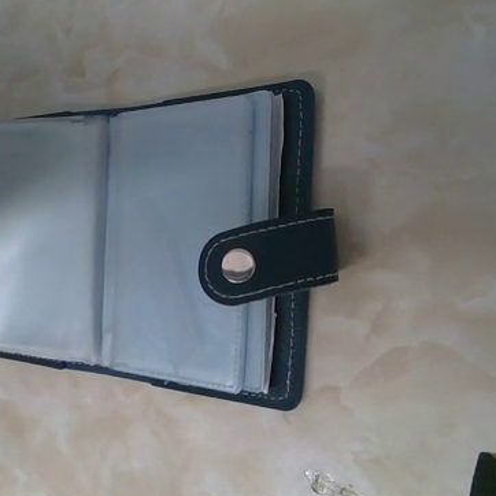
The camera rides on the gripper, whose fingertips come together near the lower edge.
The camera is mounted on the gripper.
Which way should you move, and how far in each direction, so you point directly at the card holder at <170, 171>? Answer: left by 0.013 meters; up by 0.023 meters
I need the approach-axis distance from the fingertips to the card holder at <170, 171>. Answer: 0.118 meters
